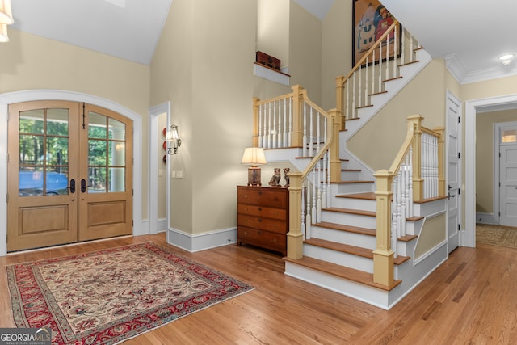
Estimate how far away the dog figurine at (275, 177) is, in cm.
443.0
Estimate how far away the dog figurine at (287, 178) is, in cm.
447.3
